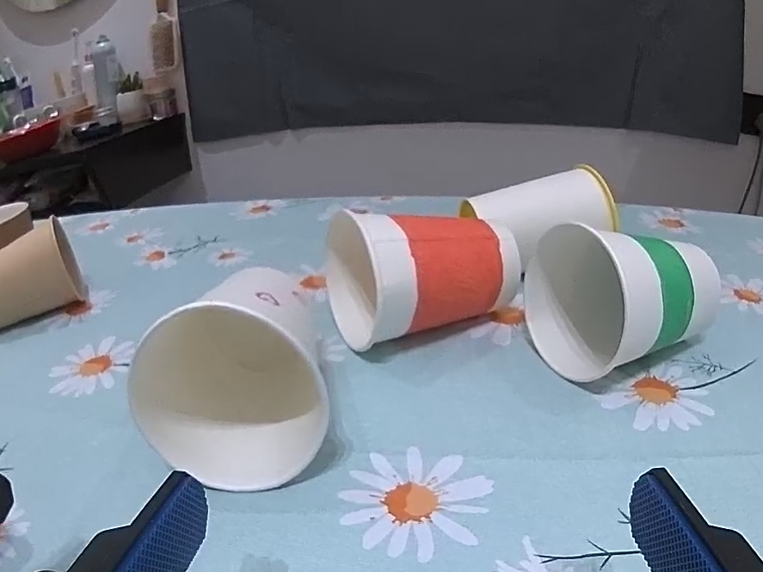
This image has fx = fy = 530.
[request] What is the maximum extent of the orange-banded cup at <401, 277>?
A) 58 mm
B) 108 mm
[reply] B) 108 mm
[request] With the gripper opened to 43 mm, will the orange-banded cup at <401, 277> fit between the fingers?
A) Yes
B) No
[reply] B) No
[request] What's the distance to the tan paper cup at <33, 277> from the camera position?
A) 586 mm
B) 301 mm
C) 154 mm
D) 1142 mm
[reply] B) 301 mm
